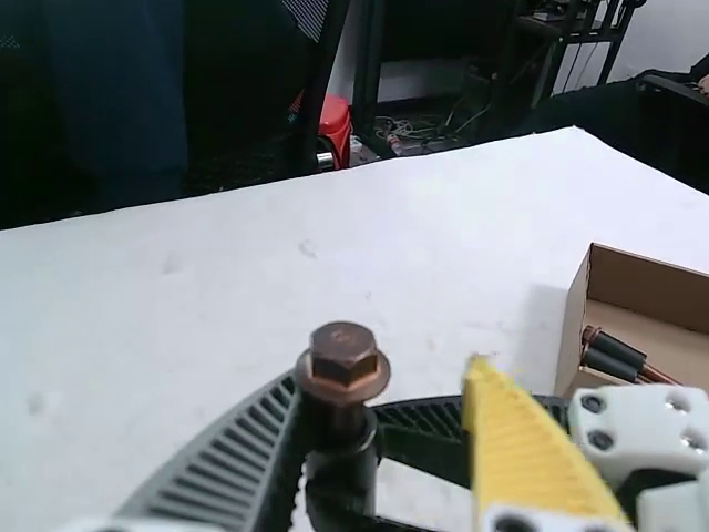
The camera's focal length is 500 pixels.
Question: Estimate the camera's range to the black sleeve at (340,449). Use inches.
Answer: 4.6 inches

Question: From the camera, how far is the point at (433,58) (inches)?
Answer: 98.8 inches

Question: how much further is the point at (430,93) than the point at (681,106) from the cam
Use inches.
Answer: 49.3 inches

Question: What's the distance to the point at (581,20) from the camera position (inches)?
Answer: 71.6 inches

Question: What depth would a depth sensor at the camera report for the point at (158,481) (inches)?
Answer: 3.3 inches

Question: Range to the point at (86,165) (inches)?
Answer: 21.4 inches

Question: Tell me the distance from the viewpoint to the point at (60,145). Use inches.
Answer: 21.3 inches

